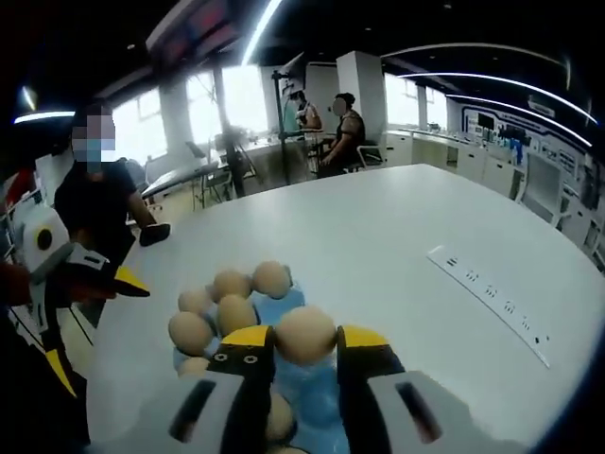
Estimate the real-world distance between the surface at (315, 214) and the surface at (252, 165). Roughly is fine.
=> 1.8m.
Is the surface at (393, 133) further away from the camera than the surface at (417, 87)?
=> Nope.
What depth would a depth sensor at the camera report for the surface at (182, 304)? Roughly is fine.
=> 0.2m.
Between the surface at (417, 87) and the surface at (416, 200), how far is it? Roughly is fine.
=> 6.1m.
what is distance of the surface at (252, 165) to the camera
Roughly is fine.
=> 2.0m.
